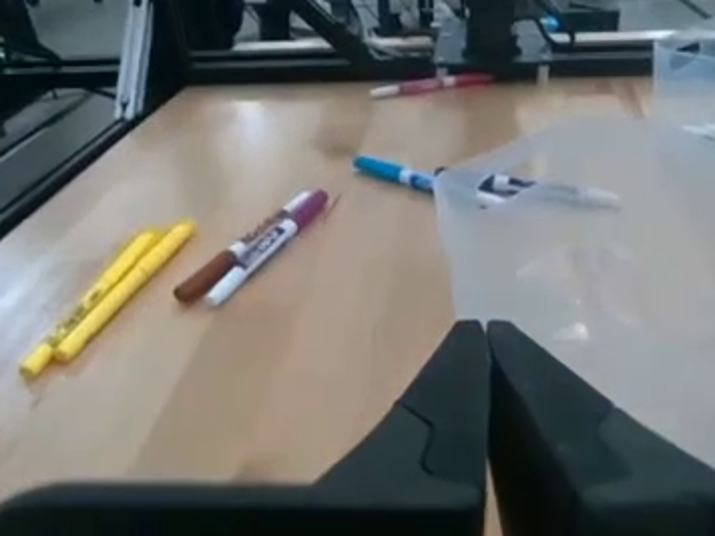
Question: Which of pixel (464, 71) and pixel (141, 400) is at the greater distance from the camera? Reply in plain English.
Answer: Probably pixel (464, 71).

Question: how far away is pixel (605, 67) from the camera in this shot
Reply in plain English.
Answer: That's 67.7 cm.

Question: how far away is pixel (193, 127) from the camera in this shot
Reply in plain English.
Answer: 64.4 cm or so.

